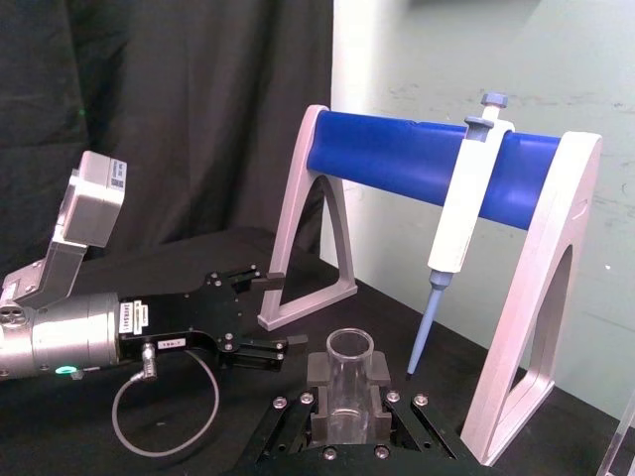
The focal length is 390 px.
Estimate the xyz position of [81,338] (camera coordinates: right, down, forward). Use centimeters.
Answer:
(-16.9, 7.2, 28.0)

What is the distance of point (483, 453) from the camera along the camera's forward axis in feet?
1.01

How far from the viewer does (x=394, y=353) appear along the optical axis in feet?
1.56

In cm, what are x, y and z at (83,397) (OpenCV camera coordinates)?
(-23.3, 15.9, 38.9)

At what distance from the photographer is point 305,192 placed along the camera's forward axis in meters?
0.47

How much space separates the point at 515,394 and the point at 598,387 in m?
0.42

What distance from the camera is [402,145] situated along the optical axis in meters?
0.37

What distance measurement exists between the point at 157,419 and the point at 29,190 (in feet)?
1.55

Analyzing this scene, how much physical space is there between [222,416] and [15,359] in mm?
184

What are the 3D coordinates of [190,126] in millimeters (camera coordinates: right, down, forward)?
(-229, -204, 707)

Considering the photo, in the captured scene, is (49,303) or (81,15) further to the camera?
(81,15)

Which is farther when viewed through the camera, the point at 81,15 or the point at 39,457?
the point at 81,15

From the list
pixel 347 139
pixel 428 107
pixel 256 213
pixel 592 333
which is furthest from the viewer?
pixel 256 213

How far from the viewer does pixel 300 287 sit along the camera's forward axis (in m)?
0.62

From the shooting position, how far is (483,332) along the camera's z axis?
2.700 feet

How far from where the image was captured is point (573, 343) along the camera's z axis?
688mm

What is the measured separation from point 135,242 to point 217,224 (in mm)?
160

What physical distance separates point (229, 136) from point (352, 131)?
398 mm

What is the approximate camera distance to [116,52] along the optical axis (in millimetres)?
632

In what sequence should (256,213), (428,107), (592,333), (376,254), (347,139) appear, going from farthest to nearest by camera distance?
(376,254), (256,213), (428,107), (592,333), (347,139)

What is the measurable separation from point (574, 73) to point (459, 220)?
0.47 meters

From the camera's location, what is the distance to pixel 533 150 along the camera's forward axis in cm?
28.4

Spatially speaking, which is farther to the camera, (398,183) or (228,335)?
(398,183)
